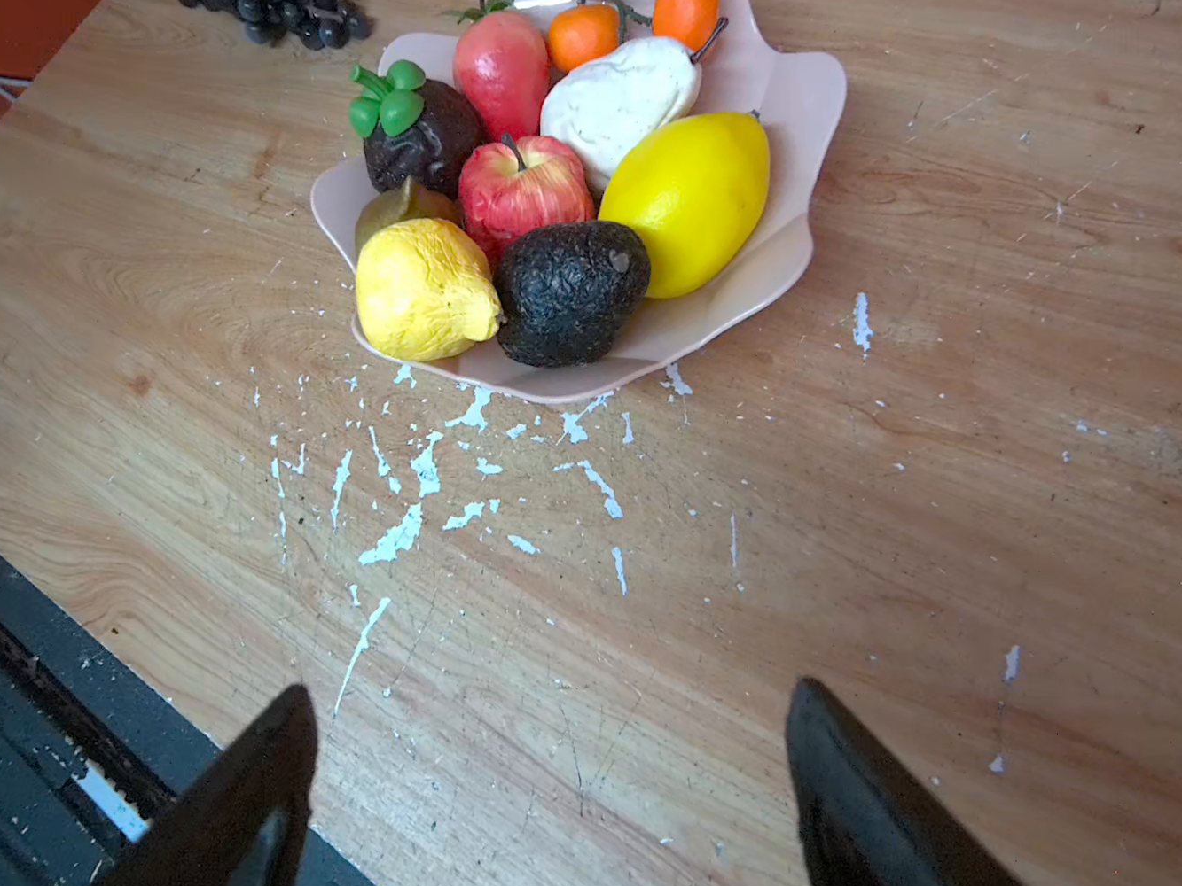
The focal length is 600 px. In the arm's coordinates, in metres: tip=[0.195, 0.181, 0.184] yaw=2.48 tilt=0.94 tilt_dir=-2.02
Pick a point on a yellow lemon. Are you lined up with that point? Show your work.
Yellow lemon: pixel (690, 196)
Spot straight below the gripper: (666, 686)
Offset right in the picture ≈ 0.033 m
Offset up in the picture ≈ 0.173 m
Picture right, in the arm's axes = (cos(yaw), sin(yaw)) = (cos(2.48), sin(2.48)) = (-0.789, 0.614)
Picture up, in the arm's axes = (-sin(yaw), cos(yaw)) = (-0.614, -0.789)
Move = offset right * picture right + offset up * picture up = 0.033 * (-0.789, 0.614) + 0.173 * (-0.614, -0.789) = (-0.132, -0.116) m
New position = tip + move = (0.195, 0.181) + (-0.132, -0.116) = (0.063, 0.065) m
Length of the move = sqrt((-0.132)^2 + (-0.116)^2) = 0.176 m
Lined up (within 0.02 m)? 0.176 >= 0.02, so no
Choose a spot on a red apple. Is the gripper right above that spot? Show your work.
Red apple: pixel (524, 192)
Spot straight below the gripper: (666, 686)
Offset right in the picture ≈ -0.039 m
Offset up in the picture ≈ 0.188 m
Picture right, in the arm's axes = (cos(yaw), sin(yaw)) = (cos(2.48), sin(2.48)) = (-0.789, 0.614)
Picture up, in the arm's axes = (-sin(yaw), cos(yaw)) = (-0.614, -0.789)
Move = offset right * picture right + offset up * picture up = -0.039 * (-0.789, 0.614) + 0.188 * (-0.614, -0.789) = (-0.085, -0.172) m
New position = tip + move = (0.195, 0.181) + (-0.085, -0.172) = (0.110, 0.009) m
Length of the move = sqrt((-0.085)^2 + (-0.172)^2) = 0.192 m
Lined up (within 0.02 m)? 0.192 >= 0.02, so no
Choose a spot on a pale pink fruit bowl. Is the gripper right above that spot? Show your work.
Pale pink fruit bowl: pixel (819, 86)
Spot straight below the gripper: (666, 686)
Offset right in the picture ≈ 0.095 m
Offset up in the picture ≈ 0.225 m
Picture right, in the arm's axes = (cos(yaw), sin(yaw)) = (cos(2.48), sin(2.48)) = (-0.789, 0.614)
Picture up, in the arm's axes = (-sin(yaw), cos(yaw)) = (-0.614, -0.789)
Move = offset right * picture right + offset up * picture up = 0.095 * (-0.789, 0.614) + 0.225 * (-0.614, -0.789) = (-0.213, -0.119) m
New position = tip + move = (0.195, 0.181) + (-0.213, -0.119) = (-0.018, 0.062) m
Length of the move = sqrt((-0.213)^2 + (-0.119)^2) = 0.244 m
Lined up (within 0.02 m)? 0.244 >= 0.02, so no
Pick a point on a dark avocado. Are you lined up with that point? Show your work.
Dark avocado: pixel (571, 288)
Spot straight below the gripper: (666, 686)
Offset right in the picture ≈ -0.013 m
Offset up in the picture ≈ 0.126 m
Picture right, in the arm's axes = (cos(yaw), sin(yaw)) = (cos(2.48), sin(2.48)) = (-0.789, 0.614)
Picture up, in the arm's axes = (-sin(yaw), cos(yaw)) = (-0.614, -0.789)
Move = offset right * picture right + offset up * picture up = -0.013 * (-0.789, 0.614) + 0.126 * (-0.614, -0.789) = (-0.067, -0.107) m
New position = tip + move = (0.195, 0.181) + (-0.067, -0.107) = (0.128, 0.074) m
Length of the move = sqrt((-0.067)^2 + (-0.107)^2) = 0.126 m
Lined up (within 0.02 m)? 0.126 >= 0.02, so no
